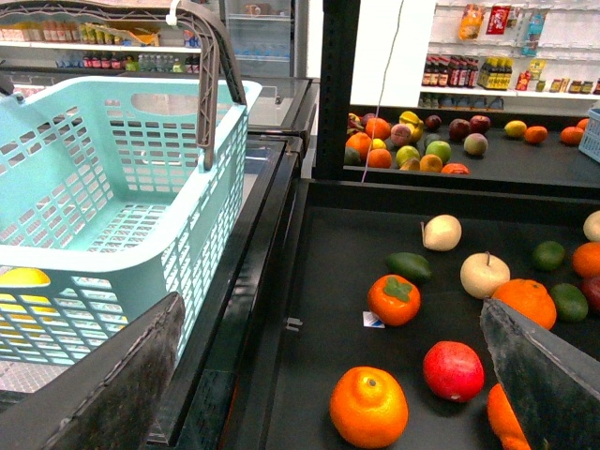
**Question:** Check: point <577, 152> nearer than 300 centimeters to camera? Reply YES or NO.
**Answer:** YES

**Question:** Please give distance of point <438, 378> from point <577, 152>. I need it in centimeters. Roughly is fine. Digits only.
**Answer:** 137

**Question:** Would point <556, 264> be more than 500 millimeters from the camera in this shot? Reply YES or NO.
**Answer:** YES

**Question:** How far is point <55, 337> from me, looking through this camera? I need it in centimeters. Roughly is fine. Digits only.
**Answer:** 32

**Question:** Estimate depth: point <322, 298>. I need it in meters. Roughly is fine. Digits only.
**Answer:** 0.69

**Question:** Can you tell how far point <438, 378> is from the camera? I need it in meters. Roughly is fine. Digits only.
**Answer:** 0.51

